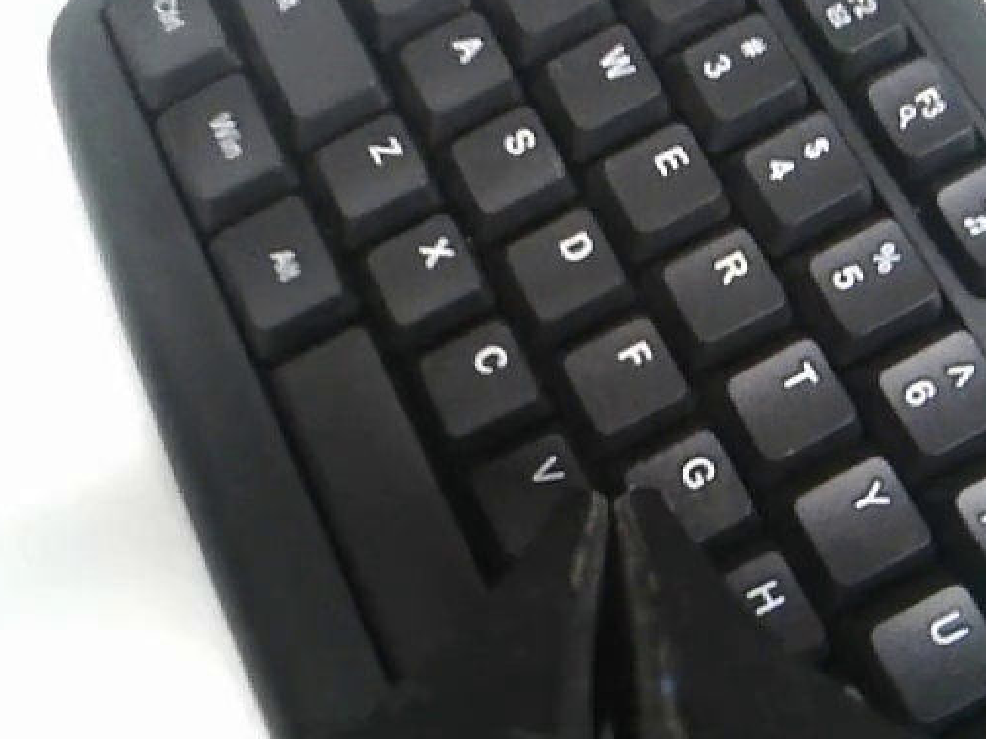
1. Left of the end effector or right of it, where's the keyboard at pixel column 495, row 212?
left
